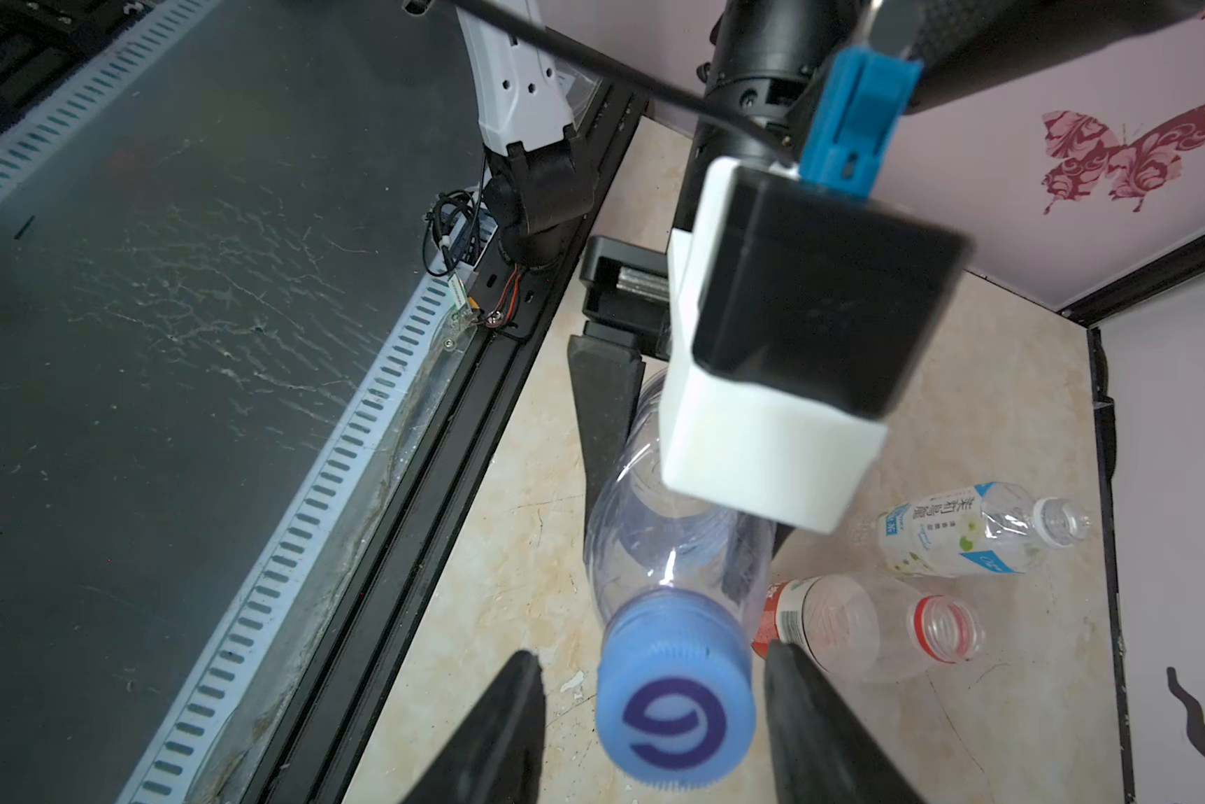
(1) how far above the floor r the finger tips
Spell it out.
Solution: Thirty-four centimetres.
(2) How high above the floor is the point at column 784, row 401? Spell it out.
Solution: Thirty-nine centimetres.
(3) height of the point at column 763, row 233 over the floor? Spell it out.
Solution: Forty centimetres.
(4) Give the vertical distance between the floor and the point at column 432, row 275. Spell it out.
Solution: Zero centimetres.
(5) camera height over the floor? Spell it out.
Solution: Forty-five centimetres.
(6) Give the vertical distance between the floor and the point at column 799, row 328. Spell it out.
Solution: Forty centimetres.
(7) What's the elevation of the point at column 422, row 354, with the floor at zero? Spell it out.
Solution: Zero centimetres.
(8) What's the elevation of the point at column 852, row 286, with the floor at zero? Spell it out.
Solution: Forty centimetres.
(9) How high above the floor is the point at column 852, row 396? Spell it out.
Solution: Forty centimetres.
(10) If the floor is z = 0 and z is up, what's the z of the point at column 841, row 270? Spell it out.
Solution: Forty-one centimetres.
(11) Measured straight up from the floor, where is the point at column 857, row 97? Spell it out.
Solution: Forty-one centimetres.
